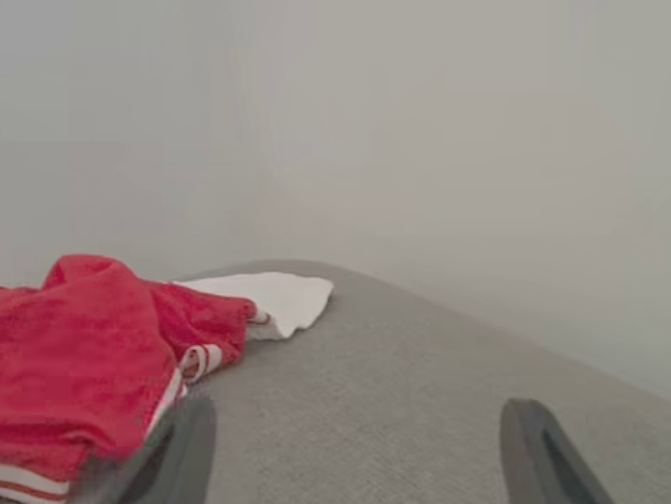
Weighing the surface at (88, 135) against the garment at pixel (15, 382) for camera distance, the nearer is the garment at pixel (15, 382).
Weighing the surface at (668, 350) against the surface at (480, 127) for camera distance, the nearer is the surface at (668, 350).
Weighing the surface at (610, 235) against the surface at (115, 49) for camera distance, the nearer is the surface at (610, 235).
Weighing the surface at (144, 482) against the surface at (278, 100) for camera distance, the nearer is the surface at (144, 482).
In the real scene, the garment at pixel (15, 382) and the surface at (668, 350) are separated by 16.7 inches, point to point.
Between the surface at (480, 127) and the surface at (610, 235), the distance is 5.6 inches.
